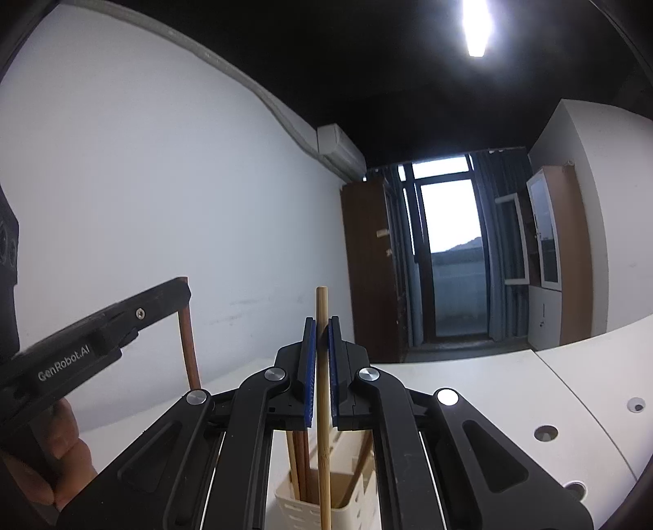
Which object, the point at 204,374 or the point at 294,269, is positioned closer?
the point at 204,374

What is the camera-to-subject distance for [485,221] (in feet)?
8.051

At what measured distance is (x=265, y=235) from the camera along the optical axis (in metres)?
1.287

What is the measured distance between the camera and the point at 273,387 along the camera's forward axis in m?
0.069

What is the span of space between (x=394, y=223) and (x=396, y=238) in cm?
15.2

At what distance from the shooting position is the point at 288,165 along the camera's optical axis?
1.541 meters

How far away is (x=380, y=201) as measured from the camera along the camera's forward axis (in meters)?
2.154

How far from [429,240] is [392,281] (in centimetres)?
116.4

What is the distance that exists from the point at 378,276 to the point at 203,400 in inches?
86.05

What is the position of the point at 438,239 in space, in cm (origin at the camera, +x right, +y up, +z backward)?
(138.5, 37.2, -288.2)

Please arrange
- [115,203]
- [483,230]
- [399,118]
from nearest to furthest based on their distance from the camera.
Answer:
[115,203] < [399,118] < [483,230]

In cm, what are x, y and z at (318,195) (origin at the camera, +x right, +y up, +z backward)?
(-6.4, 57.9, -190.4)

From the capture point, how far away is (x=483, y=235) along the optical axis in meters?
2.565

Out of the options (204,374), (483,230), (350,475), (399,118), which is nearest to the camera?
(350,475)

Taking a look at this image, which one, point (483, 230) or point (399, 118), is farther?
point (483, 230)

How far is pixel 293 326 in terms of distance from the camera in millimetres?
1418

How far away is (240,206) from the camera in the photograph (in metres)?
1.124

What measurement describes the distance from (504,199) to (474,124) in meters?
0.888

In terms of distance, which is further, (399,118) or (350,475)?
(399,118)

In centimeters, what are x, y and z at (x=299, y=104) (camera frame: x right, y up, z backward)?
(-21.3, 133.0, -169.9)

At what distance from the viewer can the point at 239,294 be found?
1.068 metres

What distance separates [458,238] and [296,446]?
3.094 meters

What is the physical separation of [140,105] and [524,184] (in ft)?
11.273
